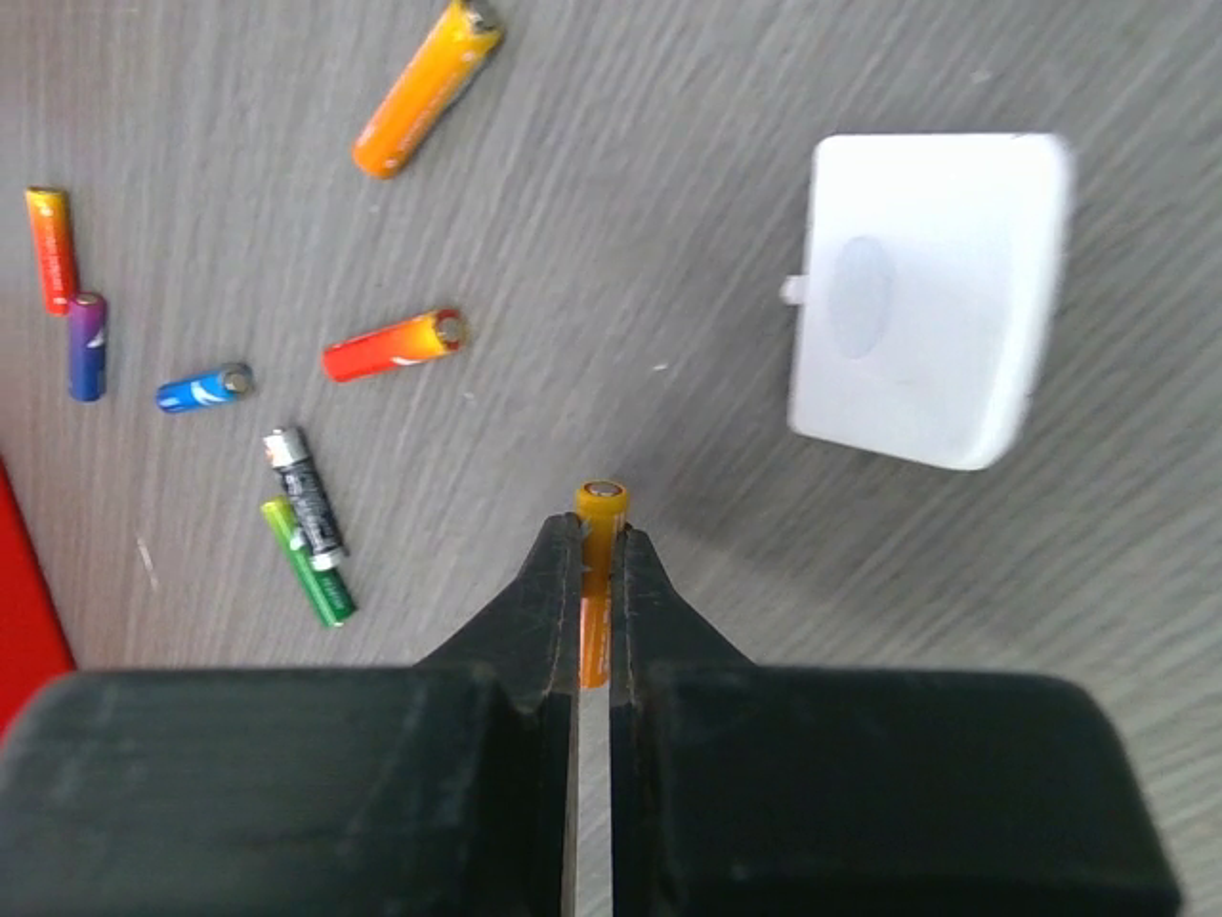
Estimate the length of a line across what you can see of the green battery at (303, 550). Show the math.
Real span: about 4.2 cm
Opposite edges: (274, 499), (343, 620)
Span in the image = sqrt((343 - 274)^2 + (620 - 499)^2) = 139 px
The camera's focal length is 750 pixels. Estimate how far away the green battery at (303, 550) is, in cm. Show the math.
Depth = focal length * real span / span in the image = 750 * 4.2 / 139 = 22.7 cm
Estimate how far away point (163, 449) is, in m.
0.268
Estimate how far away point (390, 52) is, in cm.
15.8
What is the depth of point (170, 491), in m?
0.275
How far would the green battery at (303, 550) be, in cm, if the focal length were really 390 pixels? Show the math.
Depth = focal length * real span / span in the image = 390 * 4.2 / 139 = 11.8 cm
